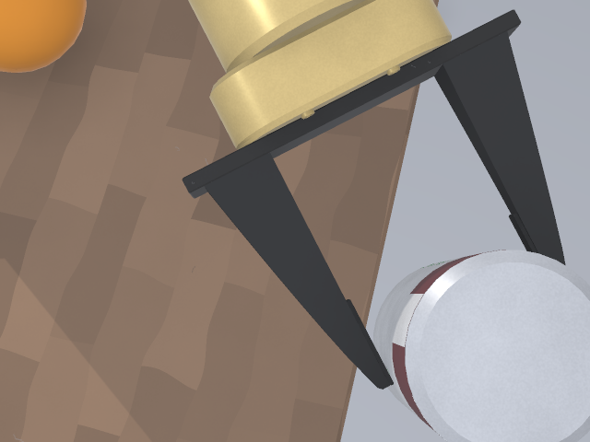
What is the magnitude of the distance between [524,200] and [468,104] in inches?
1.57

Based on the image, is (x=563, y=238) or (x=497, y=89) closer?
(x=497, y=89)

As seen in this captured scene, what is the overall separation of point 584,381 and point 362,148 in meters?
0.23

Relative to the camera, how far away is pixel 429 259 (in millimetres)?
1318

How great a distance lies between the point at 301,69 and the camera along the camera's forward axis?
0.38 metres

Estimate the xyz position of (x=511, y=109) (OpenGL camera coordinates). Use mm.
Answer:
(78, 40, -395)

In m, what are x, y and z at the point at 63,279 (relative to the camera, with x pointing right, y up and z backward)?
(-0.107, -0.027, -0.507)

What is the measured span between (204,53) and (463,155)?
0.86m

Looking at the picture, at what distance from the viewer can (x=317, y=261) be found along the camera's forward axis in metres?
0.39

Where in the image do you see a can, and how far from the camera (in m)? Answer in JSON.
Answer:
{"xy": [490, 347], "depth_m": 0.336}

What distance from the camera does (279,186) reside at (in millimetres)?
390

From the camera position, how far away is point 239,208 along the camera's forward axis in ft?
1.28

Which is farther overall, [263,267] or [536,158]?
[263,267]

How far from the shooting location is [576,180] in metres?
1.37

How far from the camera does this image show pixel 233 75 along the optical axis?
384mm

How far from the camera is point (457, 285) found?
0.34m

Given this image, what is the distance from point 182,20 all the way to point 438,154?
33.22 inches

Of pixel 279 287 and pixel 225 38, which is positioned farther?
pixel 279 287
